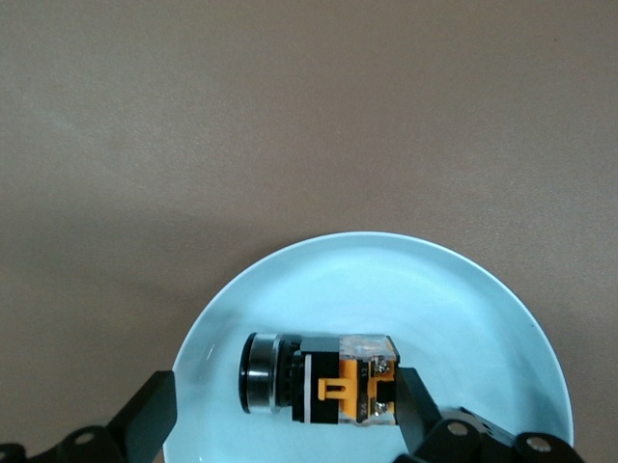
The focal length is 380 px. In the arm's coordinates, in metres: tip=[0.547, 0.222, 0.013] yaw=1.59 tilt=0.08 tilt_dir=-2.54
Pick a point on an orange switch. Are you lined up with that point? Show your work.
Orange switch: at (323, 385)
Where the gripper would land: (288, 377)
Offset right in the picture ~ 0.016 m
Offset up in the picture ~ 0.002 m
Picture right, in the arm's axes = (cos(yaw), sin(yaw)) = (cos(1.59), sin(1.59)) = (-0.019, 1.000)
Picture up, in the arm's axes = (-sin(yaw), cos(yaw)) = (-1.000, -0.019)
Move = offset right * picture right + offset up * picture up = 0.016 * (-0.019, 1.000) + 0.002 * (-1.000, -0.019) = (-0.002, 0.016) m
Goal = tip + move = (0.547, 0.222) + (-0.002, 0.016) = (0.545, 0.238) m
Distance to move = sqrt((-0.002)**2 + 0.016**2) = 0.016 m
Lined up (within 0.02 m)? 0.016 < 0.02, so yes
